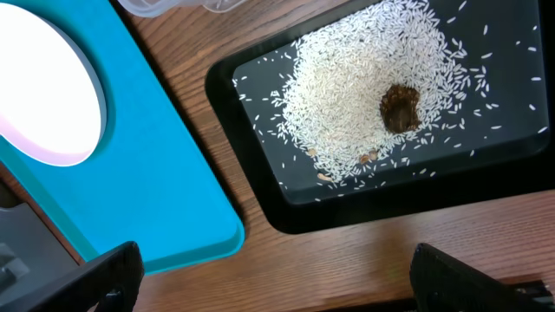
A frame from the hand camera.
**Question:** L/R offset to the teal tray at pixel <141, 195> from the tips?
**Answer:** It's 18.2 centimetres to the left.

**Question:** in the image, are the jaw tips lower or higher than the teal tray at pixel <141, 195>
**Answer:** The jaw tips are lower in the image.

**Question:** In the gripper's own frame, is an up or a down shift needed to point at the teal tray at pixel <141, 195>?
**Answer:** It's down.

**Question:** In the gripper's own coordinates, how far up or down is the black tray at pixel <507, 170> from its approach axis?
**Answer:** The gripper should go 4.6 centimetres down.

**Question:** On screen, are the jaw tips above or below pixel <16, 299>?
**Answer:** The jaw tips appear above pixel <16, 299> in the frame.

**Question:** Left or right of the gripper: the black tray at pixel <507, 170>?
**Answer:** It's right for the black tray at pixel <507, 170>.

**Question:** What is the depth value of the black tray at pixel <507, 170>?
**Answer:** Looks like 25.1 centimetres.

